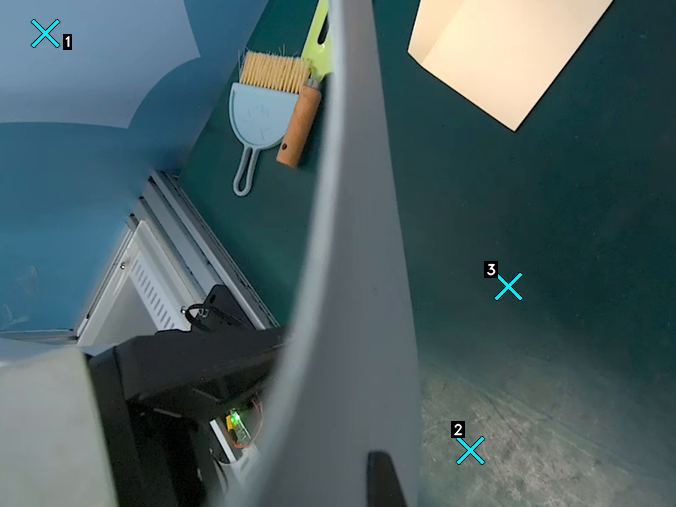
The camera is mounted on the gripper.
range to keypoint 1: 0.478 m
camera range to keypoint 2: 0.354 m
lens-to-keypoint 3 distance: 0.347 m
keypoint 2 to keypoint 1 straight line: 0.563 m
